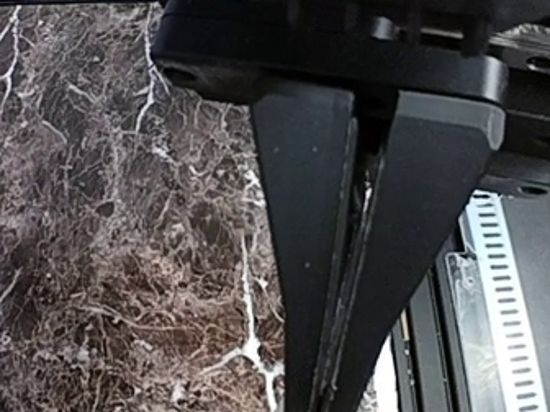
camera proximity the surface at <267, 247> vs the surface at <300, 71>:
The surface at <300, 71>
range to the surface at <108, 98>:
21.7 in
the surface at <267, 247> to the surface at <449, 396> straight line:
7.7 in
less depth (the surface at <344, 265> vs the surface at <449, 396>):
The surface at <344, 265>
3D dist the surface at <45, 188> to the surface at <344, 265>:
17.6 in
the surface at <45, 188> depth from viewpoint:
19.4 in
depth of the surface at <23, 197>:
19.1 in
